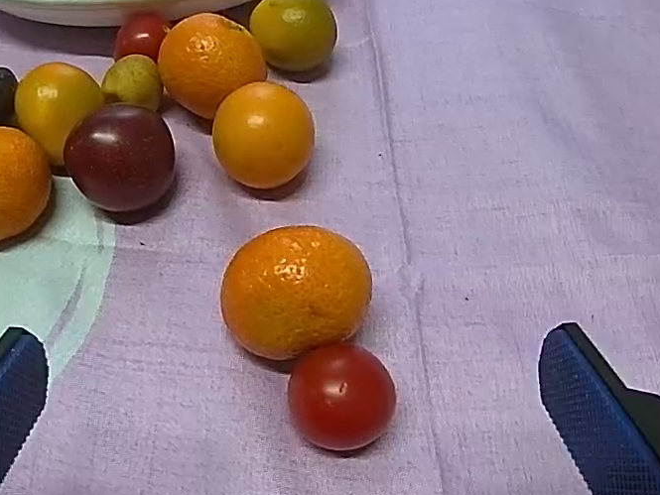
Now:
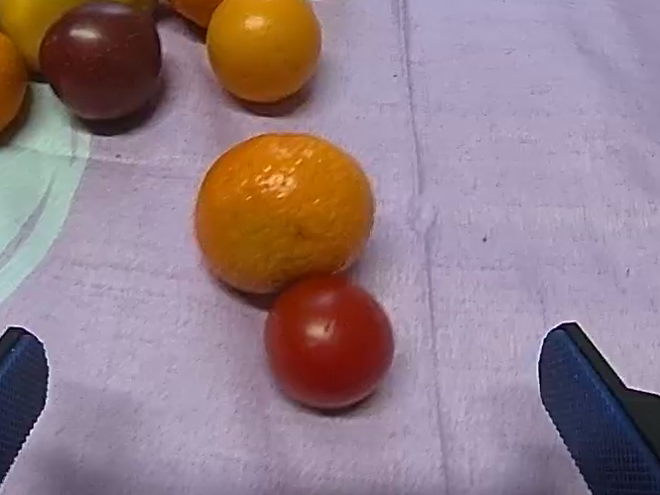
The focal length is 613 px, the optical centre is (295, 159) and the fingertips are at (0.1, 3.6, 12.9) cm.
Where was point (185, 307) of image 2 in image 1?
[216, 375]
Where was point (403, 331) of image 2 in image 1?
[402, 383]
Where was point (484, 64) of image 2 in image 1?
[459, 142]
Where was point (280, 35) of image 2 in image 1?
[279, 132]
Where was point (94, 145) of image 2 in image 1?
[119, 234]
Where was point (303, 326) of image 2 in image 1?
[321, 386]
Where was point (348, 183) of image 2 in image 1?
[351, 268]
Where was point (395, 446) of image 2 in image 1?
[402, 479]
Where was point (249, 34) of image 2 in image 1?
[252, 132]
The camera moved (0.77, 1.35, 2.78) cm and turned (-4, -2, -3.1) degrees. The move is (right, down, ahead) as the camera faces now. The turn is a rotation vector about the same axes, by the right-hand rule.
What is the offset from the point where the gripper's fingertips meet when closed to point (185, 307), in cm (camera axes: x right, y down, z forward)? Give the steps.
Same point in image 1: (216, 375)
Lens distortion: small
Without the rotation = (216, 375) rotated by (4, 2, 3.1) degrees = (229, 323)
Disparity in x = 229 - 185 = 44 px
Pixels from centre = 229 - 295 = -66 px
Depth = (focal length * move right - pixels from centre * move ahead) / disparity = (613 * 0.77 - (-66) * 2.78) / 44 = (472.01 - (-183.48)) / 44 = 655.49 / 44 = 14.9 cm
Right of the camera: about -2.8 cm
Down from the camera: about 3.7 cm
Offset = (right, down, depth) - fingertips = (-2.8, 3.7, 14.9) - (0.1, 3.6, 12.9) = (-2.9, 0.1, 2.0) cm
Between the fingers? no
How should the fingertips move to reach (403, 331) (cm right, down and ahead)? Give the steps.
Same point in image 1: (402, 383)
Lens distortion: too large to triangulate
Estimated depth: about 14.9 cm
Right of the camera: about 2.7 cm
Down from the camera: about 4.4 cm
Offset = (right, down, depth) - fingertips = (2.7, 4.4, 14.9) - (0.1, 3.6, 12.9) = (2.6, 0.8, 2.0) cm
Between the fingers? no
